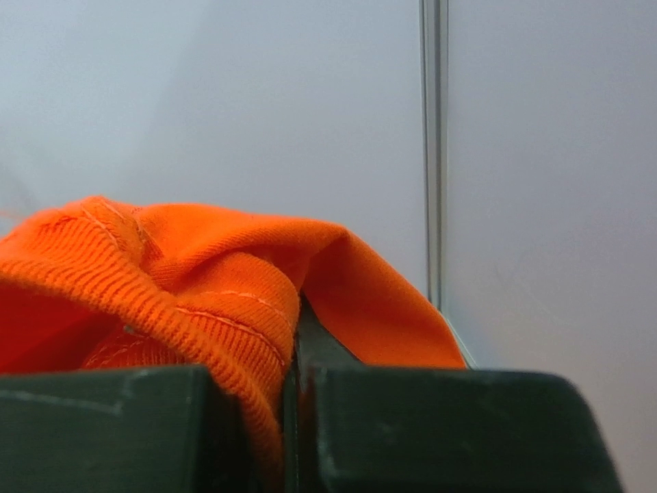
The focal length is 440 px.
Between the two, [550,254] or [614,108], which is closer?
[614,108]

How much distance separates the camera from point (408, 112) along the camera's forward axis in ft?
2.370

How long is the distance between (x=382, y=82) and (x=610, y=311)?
0.432 m

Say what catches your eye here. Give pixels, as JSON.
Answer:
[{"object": "orange t-shirt", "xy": [155, 272]}]

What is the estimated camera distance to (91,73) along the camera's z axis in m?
0.585

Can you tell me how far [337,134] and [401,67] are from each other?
13.7 cm

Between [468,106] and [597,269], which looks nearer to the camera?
[597,269]

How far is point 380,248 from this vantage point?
863 mm

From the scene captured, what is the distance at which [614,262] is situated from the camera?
43.8 centimetres

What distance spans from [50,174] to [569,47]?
0.693 m

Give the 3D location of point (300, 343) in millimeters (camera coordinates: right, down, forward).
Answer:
(-6, 20, 93)

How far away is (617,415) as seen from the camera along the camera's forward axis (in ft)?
1.604

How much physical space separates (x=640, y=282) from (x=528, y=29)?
0.269 m

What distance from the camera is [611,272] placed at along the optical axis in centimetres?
44.5

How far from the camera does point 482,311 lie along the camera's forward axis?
0.757 metres

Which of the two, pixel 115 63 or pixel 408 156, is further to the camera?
pixel 408 156

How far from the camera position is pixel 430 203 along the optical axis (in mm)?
813

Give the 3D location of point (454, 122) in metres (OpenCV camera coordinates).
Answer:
(0.188, -0.186, 0.687)
